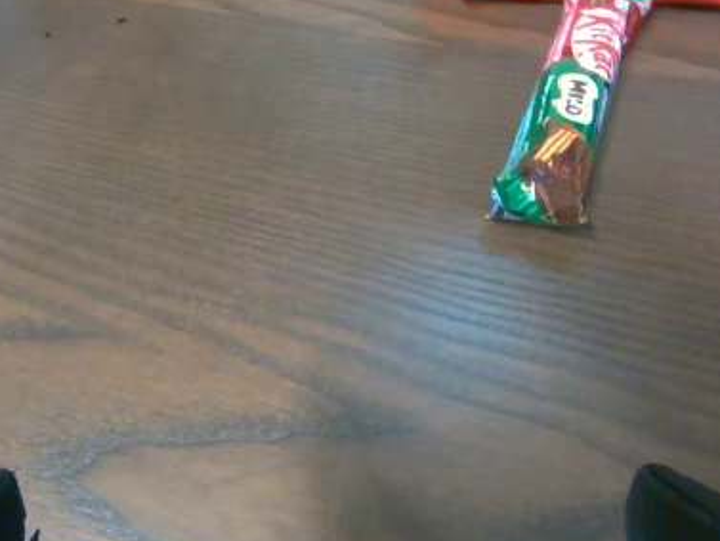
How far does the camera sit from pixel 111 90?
0.281 metres

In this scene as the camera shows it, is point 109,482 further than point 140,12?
No

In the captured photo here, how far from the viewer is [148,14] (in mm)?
311

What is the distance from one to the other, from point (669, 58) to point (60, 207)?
0.269 meters

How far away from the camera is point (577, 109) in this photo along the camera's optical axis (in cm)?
23.4

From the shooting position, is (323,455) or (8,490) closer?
(8,490)

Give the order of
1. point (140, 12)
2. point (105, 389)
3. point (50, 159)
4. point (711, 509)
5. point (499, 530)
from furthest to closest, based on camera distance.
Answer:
point (140, 12)
point (50, 159)
point (105, 389)
point (499, 530)
point (711, 509)

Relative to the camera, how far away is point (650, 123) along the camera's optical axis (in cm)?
26.3

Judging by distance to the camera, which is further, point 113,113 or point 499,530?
point 113,113

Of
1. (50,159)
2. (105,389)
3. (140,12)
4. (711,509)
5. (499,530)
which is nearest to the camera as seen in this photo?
(711,509)

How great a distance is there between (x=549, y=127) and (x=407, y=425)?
4.68 inches

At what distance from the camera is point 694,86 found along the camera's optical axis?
0.899 feet

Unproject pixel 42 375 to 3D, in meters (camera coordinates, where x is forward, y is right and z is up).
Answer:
(0.205, -0.110, -0.036)

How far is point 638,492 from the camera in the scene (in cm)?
9.5

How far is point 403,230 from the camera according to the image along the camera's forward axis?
0.235 m

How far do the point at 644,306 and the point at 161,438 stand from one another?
0.547ft

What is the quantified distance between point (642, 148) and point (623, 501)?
142 millimetres

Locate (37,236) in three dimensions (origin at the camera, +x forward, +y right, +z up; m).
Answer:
(0.237, -0.128, 0.014)

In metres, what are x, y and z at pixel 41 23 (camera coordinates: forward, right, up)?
(0.310, -0.164, 0.127)

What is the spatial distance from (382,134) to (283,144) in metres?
0.042

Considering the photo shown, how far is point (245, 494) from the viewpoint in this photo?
18.3cm

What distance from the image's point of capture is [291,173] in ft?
0.827

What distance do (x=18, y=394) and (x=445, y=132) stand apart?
0.627ft
